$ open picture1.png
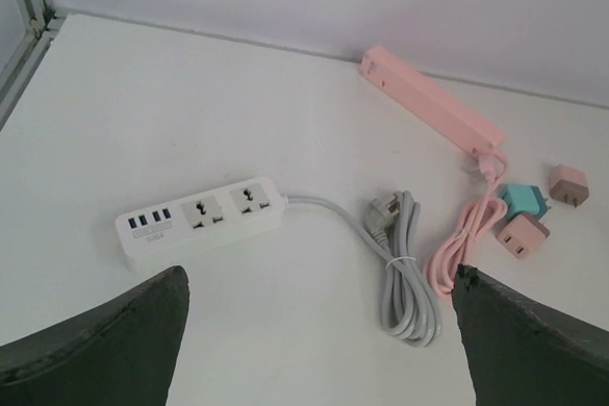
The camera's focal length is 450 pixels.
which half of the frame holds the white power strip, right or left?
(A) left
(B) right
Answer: (A)
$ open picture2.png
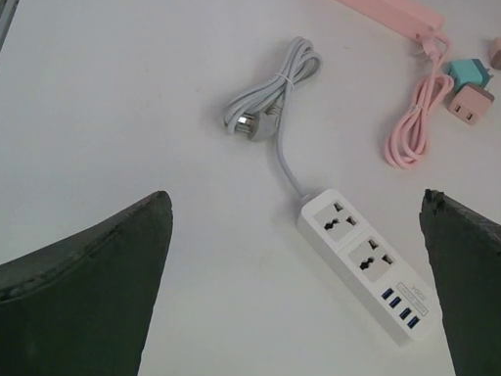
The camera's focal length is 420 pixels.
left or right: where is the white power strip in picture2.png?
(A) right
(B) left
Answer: (A)
